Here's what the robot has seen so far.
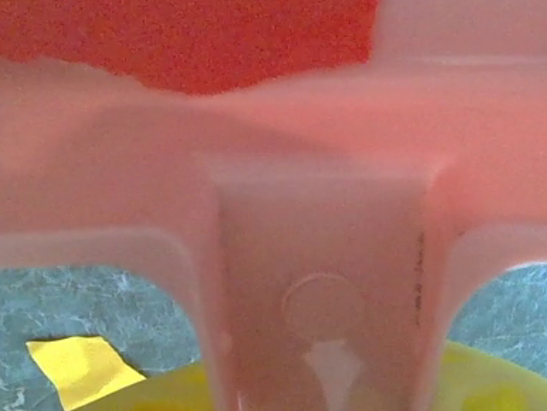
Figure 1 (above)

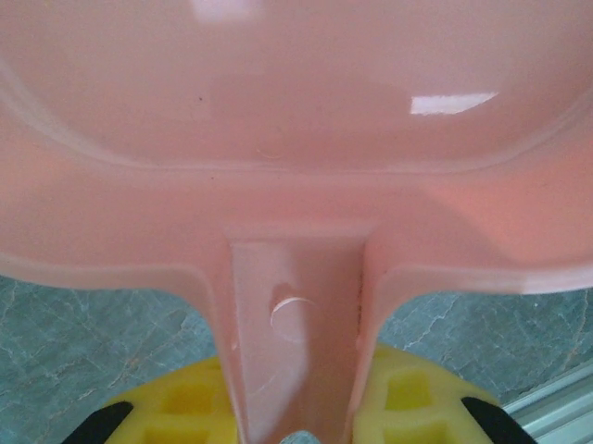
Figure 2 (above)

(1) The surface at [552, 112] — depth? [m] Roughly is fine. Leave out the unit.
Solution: 0.07
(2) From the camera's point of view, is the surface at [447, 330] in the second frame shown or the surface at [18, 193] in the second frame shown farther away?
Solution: surface at [447, 330] in the second frame shown
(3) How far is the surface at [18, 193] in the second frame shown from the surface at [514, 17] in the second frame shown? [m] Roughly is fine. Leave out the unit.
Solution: 0.09
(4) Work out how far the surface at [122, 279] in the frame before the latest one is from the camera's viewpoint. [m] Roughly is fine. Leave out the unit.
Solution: 0.13
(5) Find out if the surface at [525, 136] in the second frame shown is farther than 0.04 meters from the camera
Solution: Yes
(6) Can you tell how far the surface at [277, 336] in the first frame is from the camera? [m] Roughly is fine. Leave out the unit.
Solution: 0.07
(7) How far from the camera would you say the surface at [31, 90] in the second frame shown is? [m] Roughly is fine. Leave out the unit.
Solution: 0.07
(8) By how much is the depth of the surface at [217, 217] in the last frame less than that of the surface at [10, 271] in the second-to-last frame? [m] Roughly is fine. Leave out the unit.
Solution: 0.06
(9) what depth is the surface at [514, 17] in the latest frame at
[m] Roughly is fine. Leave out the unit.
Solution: 0.07
